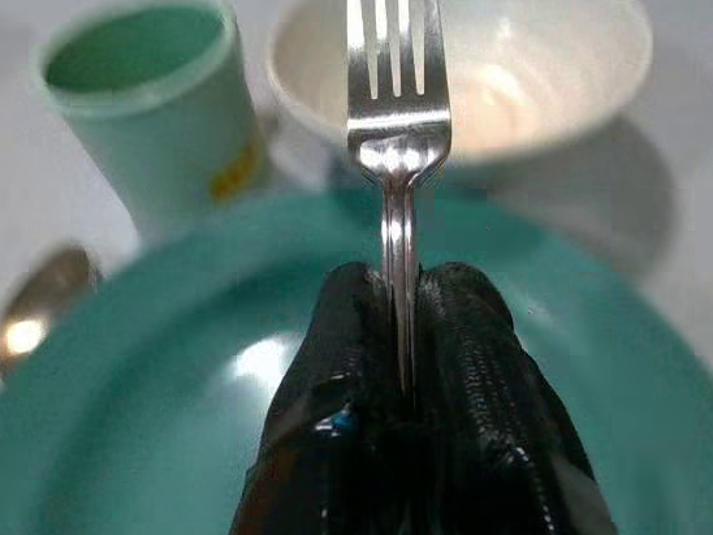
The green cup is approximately 76 millimeters in width.
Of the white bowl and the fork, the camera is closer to the fork.
